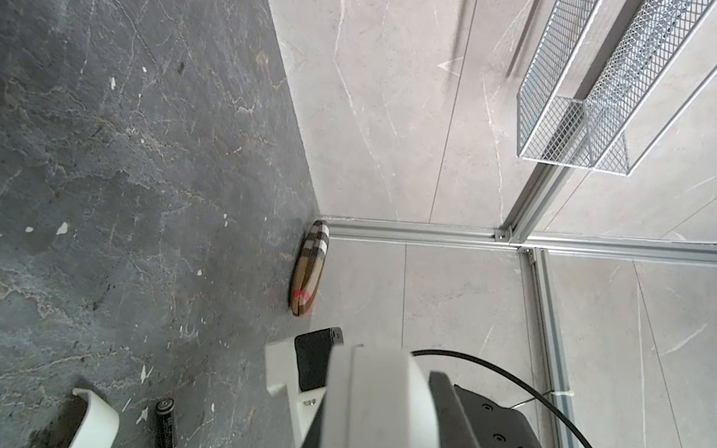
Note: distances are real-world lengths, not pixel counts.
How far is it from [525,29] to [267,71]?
0.976 ft

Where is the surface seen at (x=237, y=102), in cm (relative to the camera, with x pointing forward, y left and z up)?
(35.7, 10.6, 10.2)

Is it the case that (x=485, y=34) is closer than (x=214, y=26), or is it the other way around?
(x=214, y=26)

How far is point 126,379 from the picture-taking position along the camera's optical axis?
9.83 inches

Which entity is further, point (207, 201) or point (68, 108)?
point (207, 201)

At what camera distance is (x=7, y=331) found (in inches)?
6.75

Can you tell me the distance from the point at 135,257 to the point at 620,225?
87.8 cm

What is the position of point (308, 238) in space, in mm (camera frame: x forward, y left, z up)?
(660, 77, -18)

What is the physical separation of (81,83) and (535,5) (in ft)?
1.392

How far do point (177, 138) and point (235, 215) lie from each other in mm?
120

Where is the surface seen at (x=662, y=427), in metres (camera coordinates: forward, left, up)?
(0.741, -0.557, -0.344)

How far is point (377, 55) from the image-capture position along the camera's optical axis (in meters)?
0.497

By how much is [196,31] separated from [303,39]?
0.230 metres

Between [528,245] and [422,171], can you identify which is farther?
[528,245]

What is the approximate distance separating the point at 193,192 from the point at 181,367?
0.385 ft

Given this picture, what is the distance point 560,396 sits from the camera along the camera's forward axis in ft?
2.450

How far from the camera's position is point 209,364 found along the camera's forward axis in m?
0.361

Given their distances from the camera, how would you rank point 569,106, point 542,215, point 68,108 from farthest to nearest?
point 542,215 > point 569,106 > point 68,108

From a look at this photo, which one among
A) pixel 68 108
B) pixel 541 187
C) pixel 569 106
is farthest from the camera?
pixel 541 187

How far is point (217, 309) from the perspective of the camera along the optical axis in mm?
366

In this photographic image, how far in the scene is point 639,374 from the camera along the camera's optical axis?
0.778 metres

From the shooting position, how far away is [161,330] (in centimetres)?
28.1

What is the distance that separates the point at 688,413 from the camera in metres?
0.746
